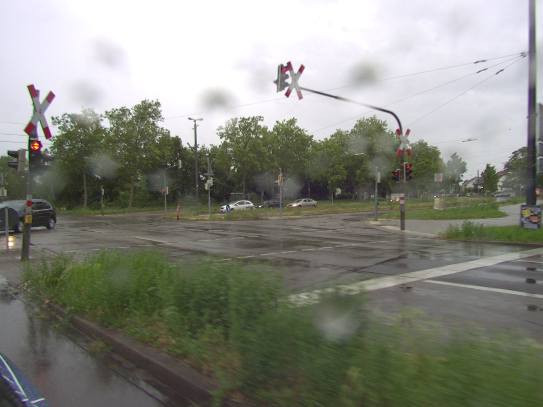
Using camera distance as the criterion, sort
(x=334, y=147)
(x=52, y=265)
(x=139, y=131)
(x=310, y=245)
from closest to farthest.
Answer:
(x=52, y=265) < (x=310, y=245) < (x=139, y=131) < (x=334, y=147)

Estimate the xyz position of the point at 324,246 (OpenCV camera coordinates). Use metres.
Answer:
(1.69, 1.31, 10.73)

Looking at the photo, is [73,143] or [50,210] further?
[73,143]

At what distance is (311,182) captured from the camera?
231 feet

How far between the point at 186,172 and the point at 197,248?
49.6 meters

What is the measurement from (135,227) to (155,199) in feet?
124

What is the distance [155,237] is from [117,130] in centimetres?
3537

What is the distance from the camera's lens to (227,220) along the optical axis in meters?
23.3

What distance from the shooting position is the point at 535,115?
41.4 ft

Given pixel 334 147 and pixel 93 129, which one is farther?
pixel 334 147

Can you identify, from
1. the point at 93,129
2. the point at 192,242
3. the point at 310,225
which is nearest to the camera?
the point at 192,242

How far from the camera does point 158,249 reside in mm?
10533

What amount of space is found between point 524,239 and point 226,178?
48193mm

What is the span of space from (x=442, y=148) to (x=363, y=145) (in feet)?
118

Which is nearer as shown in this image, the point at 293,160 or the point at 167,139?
the point at 167,139

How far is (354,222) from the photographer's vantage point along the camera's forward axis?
19.1 meters

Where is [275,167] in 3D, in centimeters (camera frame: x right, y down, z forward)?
(53, -512, 4896)

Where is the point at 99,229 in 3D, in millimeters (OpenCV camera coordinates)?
(-9178, 1350, 18290)

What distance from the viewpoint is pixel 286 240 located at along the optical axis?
1243 cm

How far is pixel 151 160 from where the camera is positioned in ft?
147

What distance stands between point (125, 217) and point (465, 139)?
41.3 meters

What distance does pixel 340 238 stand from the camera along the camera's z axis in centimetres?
1273

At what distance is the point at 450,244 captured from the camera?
42.2 ft
